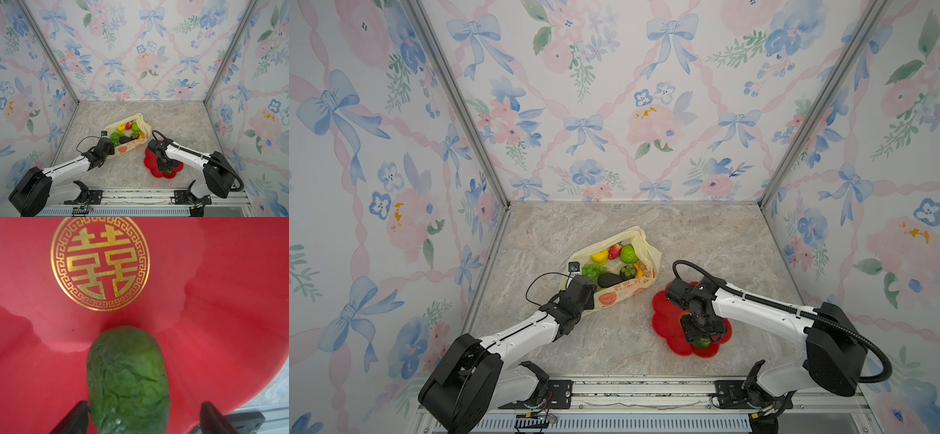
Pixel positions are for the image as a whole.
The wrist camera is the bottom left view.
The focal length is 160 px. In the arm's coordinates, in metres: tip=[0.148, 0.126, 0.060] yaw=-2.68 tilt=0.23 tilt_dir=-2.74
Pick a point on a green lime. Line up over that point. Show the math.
Green lime: pixel (128, 388)
Going straight down, the gripper lands at: (148, 410)
Offset right in the image ≈ -0.011 m
Offset up in the image ≈ 0.017 m
Image right, in the arm's axes = (cos(yaw), sin(yaw)) = (cos(-2.68), sin(-2.68)) = (-0.895, -0.445)
Image up, in the arm's axes = (-sin(yaw), cos(yaw)) = (0.445, -0.895)
Move = offset right · image right + offset up · image up = -0.011 · (-0.895, -0.445) + 0.017 · (0.445, -0.895) = (0.017, -0.010) m
Target = tip + move = (0.148, 0.126) + (0.017, -0.010) = (0.165, 0.116) m
Length of the move = √(0.017² + (-0.010)²) = 0.01972 m
Already lined up (within 0.02 m)? 0.01972 < 0.02, so yes
